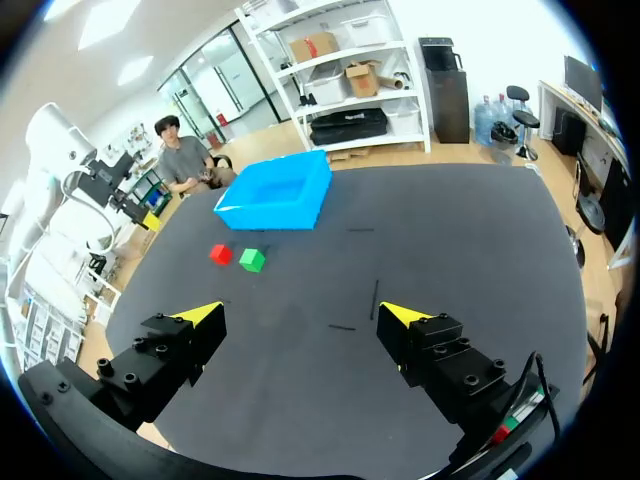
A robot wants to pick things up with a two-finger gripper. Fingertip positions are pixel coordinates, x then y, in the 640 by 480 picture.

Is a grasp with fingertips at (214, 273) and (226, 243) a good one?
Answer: Yes

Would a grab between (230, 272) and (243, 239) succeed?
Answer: No

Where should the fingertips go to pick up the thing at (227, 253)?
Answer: [[217, 273], [228, 242]]

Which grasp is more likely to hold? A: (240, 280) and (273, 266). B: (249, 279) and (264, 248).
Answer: B

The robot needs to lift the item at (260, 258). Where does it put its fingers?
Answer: [[240, 271], [271, 256]]

